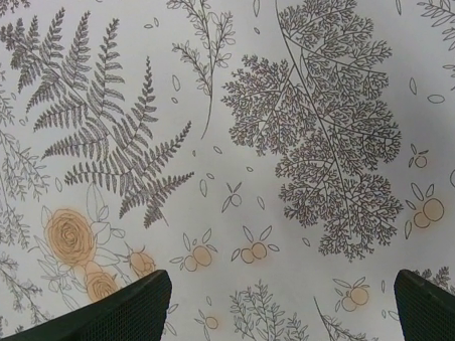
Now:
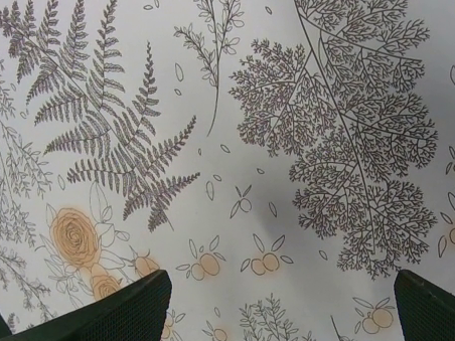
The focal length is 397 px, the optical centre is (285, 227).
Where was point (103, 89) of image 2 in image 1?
[103, 97]
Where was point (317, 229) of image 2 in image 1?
[300, 219]
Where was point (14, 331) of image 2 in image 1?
[2, 334]
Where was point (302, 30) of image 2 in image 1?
[286, 48]
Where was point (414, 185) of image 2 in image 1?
[383, 177]
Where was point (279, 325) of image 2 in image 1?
[267, 309]
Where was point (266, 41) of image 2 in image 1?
[254, 57]
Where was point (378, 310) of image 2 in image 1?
[356, 289]
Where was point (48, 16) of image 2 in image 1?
[52, 32]
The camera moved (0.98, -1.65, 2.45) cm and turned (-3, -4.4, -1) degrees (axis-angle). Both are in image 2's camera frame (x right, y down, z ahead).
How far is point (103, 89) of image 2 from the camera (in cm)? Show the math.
Match in image 1: (103, 97)
Lens distortion: small
Corrected for the turn = (103, 97) rotated by (3, 4.4, 1) degrees = (138, 75)
Disparity in x = 138 - 103 = 35 px
Pixels from centre = 138 - 285 = -147 px
Depth = (focal length · move right - pixels from centre · move ahead) / disparity = (397 · 0.98 - (-147) · 2.45) / 35 = (389.06 - (-360.15)) / 35 = 749.21 / 35 = 21.4 cm
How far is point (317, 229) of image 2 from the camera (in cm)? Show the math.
Match in image 1: (300, 219)
Lens distortion: small
Corrected for the turn = (300, 219) rotated by (3, 4.4, 1) degrees = (331, 199)
Disparity in y = 199 - 229 = -30 px
Pixels from centre = 199 - 227 = -28 px
Depth = (focal length · move down - pixels from centre · move ahead) / disparity = (397 · (-1.65) - (-28) · 2.45) / (-30) = (-655.05 - (-68.6)) / (-30) = -586.45 / (-30) = 19.5 cm
